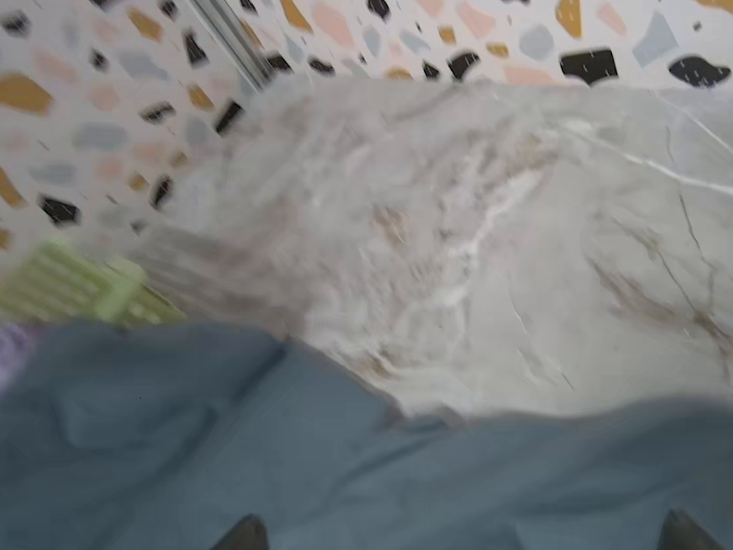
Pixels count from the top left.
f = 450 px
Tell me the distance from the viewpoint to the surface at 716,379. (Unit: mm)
Approx. 220mm.
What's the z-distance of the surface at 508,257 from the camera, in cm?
Approx. 33.8cm.
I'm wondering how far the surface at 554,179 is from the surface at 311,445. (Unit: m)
Approx. 0.276m.
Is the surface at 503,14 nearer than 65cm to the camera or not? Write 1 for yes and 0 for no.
1
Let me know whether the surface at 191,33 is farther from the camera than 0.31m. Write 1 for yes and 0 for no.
1
